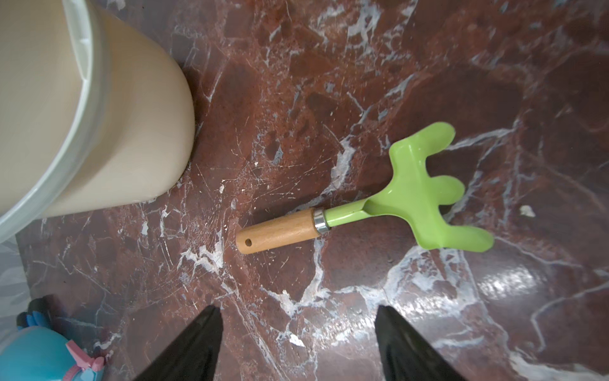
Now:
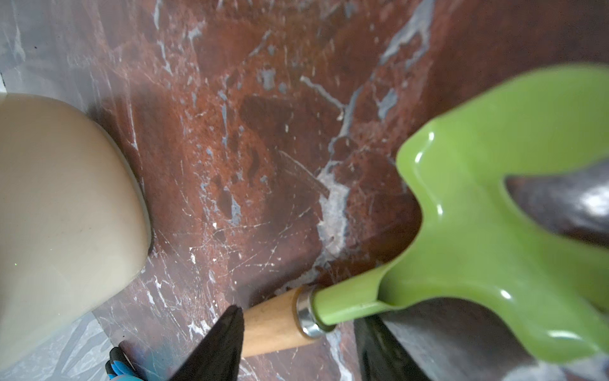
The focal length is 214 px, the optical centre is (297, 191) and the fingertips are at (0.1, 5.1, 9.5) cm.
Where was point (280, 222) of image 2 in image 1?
[308, 165]
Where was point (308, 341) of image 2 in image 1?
[315, 235]
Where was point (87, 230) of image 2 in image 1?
[165, 136]
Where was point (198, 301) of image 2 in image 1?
[207, 227]
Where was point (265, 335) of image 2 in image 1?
[285, 228]
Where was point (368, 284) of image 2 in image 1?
[358, 203]
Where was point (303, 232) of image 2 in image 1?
[321, 172]
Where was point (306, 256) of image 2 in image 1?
[318, 187]
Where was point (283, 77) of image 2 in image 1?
[338, 89]
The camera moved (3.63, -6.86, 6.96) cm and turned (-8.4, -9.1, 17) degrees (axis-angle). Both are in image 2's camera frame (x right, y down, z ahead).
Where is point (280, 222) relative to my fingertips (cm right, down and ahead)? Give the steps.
Match in image 1: (308, 165)
Lens distortion: small
Corrected for the turn = (308, 165) rotated by (8.4, 9.1, -17) degrees = (330, 125)
Shift in y = 125 − 222 = -97 px
Pixels from centre = 125 − 191 = -66 px
Depth = (focal length × move down − pixels from centre × move ahead) ÷ shift = (214 × (-6.86) − (-66) × 6.96) ÷ (-97) = (-1468.04 − (-459.36)) ÷ (-97) = -1008.68 ÷ (-97) = 10.4 cm
Right of the camera = (x − centre x) × depth ÷ focal length = (280 − 297) × 10.4 ÷ 214 = -0.8 cm
Down from the camera = (y − centre y) × depth ÷ focal length = (222 − 191) × 10.4 ÷ 214 = 1.5 cm
Offset = (right, down, depth) − fingertips = (-0.8, 1.5, 10.4) − (0.1, 5.1, 9.5) = (-0.9, -3.6, 0.9) cm
Between the fingers? no
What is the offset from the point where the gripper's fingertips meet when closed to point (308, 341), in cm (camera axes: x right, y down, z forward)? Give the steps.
Match in image 1: (315, 235)
Lens distortion: small
Corrected for the turn = (315, 235) rotated by (8.4, 9.1, -17) degrees = (357, 192)
Shift in y = 192 − 341 = -149 px
Pixels from centre = 192 − 191 = 1 px
Depth = (focal length × move down − pixels from centre × move ahead) ÷ shift = (214 × (-6.86) − 1 × 6.96) ÷ (-149) = (-1468.04 − 6.96) ÷ (-149) = -1475 ÷ (-149) = 9.9 cm
Right of the camera ≈ 0.5 cm
Down from the camera ≈ 6.5 cm
Offset = (right, down, depth) − fingertips = (0.5, 6.5, 9.9) − (0.1, 5.1, 9.5) = (0.4, 1.4, 0.4) cm
Between the fingers? maybe
